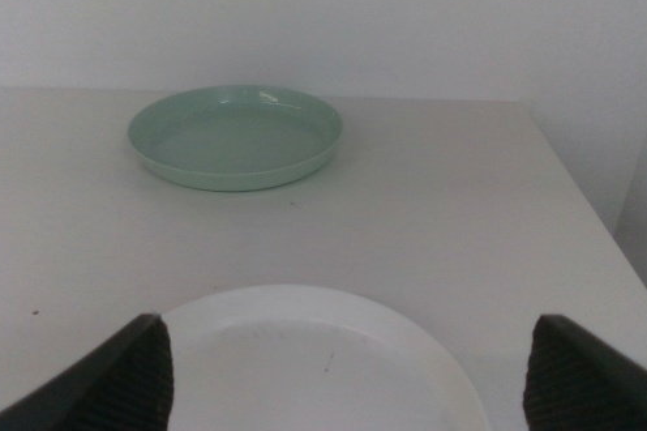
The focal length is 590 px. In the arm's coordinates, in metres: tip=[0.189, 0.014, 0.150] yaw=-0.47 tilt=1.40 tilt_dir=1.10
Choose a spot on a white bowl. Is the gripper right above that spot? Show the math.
White bowl: pixel (322, 361)
Going straight down, the gripper lands: below the picture
Gap right in the picture ≈ -0.005 m
Gap up in the picture ≈ 0.145 m
Picture right, in the arm's axes = (cos(yaw), sin(yaw)) = (cos(-0.47), sin(-0.47)) = (0.892, -0.453)
Picture up, in the arm's axes = (-sin(yaw), cos(yaw)) = (0.453, 0.892)
Move = gap right × picture right + gap up × picture up = -0.005 × (0.892, -0.453) + 0.145 × (0.453, 0.892) = (0.061, 0.132) m
Target = tip + move = (0.189, 0.014) + (0.061, 0.132) = (0.250, 0.146) m
Distance to move = √(0.061² + 0.132²) = 0.145 m
Lined up (within 0.02 m)? 0.145 ≥ 0.02, so no
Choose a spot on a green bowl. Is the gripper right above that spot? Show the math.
Green bowl: pixel (235, 136)
Going straight down, the gripper lands: below the picture
Gap right in the picture ≈ -0.089 m
Gap up in the picture ≈ 0.415 m
Picture right, in the arm's axes = (cos(yaw), sin(yaw)) = (cos(-0.47), sin(-0.47)) = (0.892, -0.453)
Picture up, in the arm's axes = (-sin(yaw), cos(yaw)) = (0.453, 0.892)
Move = gap right × picture right + gap up × picture up = -0.089 × (0.892, -0.453) + 0.415 × (0.453, 0.892) = (0.109, 0.410) m
Target = tip + move = (0.189, 0.014) + (0.109, 0.410) = (0.298, 0.424) m
Distance to move = √(0.109² + 0.410²) = 0.424 m
Lined up (within 0.02 m)? 0.424 ≥ 0.02, so no
